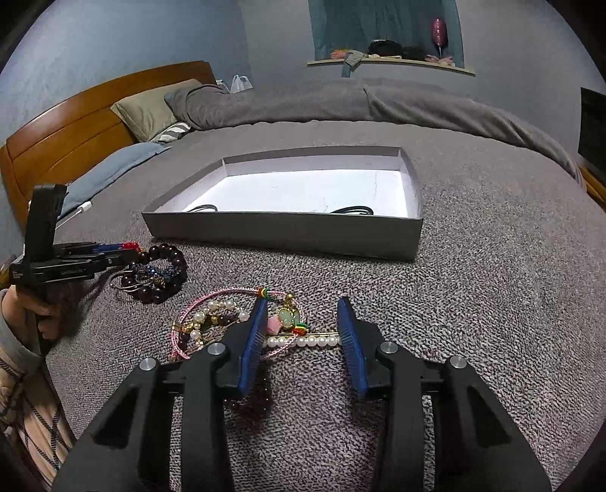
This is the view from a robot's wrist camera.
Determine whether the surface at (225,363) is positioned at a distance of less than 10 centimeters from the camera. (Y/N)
Y

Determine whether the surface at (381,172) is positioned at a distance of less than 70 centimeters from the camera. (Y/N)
Y

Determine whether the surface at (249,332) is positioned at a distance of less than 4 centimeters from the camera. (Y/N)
N

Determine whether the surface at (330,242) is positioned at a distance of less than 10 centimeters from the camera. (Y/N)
N

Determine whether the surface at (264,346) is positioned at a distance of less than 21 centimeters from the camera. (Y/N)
Y

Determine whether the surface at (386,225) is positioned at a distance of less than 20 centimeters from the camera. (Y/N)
Y

